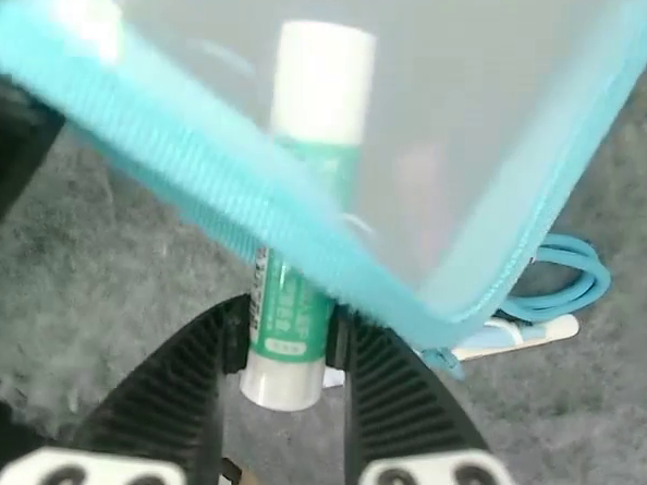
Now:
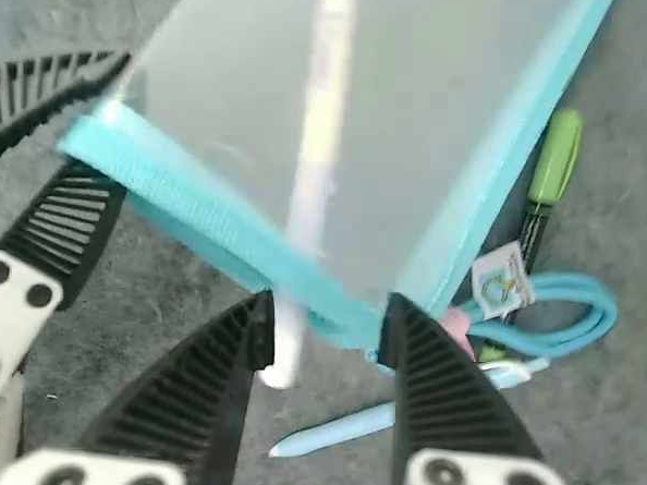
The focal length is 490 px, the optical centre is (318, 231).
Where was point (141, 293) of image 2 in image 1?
[87, 166]
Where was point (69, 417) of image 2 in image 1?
[8, 299]
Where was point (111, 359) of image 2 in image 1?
[55, 240]
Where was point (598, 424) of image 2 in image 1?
[585, 350]
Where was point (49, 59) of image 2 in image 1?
out of view
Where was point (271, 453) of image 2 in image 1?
hidden
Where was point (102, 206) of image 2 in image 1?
moved
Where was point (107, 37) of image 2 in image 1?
out of view
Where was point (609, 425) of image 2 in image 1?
[596, 352]
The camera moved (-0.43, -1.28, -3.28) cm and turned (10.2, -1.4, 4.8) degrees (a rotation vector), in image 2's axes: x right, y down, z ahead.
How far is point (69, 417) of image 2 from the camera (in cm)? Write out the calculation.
In image 1: (8, 299)
Lens distortion: small
Without the rotation = (8, 299) rotated by (-10.2, 1.4, -4.8) degrees = (21, 416)
Disparity in x = 21 - 69 = -48 px
Pixels from centre = 21 - 318 = -297 px
Depth = (focal length * move right - pixels from centre * move ahead) / disparity = (490 * (-0.43) - (-297) * (-3.28)) / (-48) = (-210.7 - 974.16) / (-48) = -1184.86 / (-48) = 24.7 cm
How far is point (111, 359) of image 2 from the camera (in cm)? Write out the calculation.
In image 1: (55, 240)
Lens distortion: small
Without the rotation = (55, 240) rotated by (-10.2, 1.4, -4.8) degrees = (70, 350)
Disparity in x = 70 - 111 = -41 px
Pixels from centre = 70 - 318 = -248 px
Depth = (focal length * move right - pixels from centre * move ahead) / disparity = (490 * (-0.43) - (-248) * (-3.28)) / (-41) = (-210.7 - 813.44) / (-41) = -1024.14 / (-41) = 25.0 cm
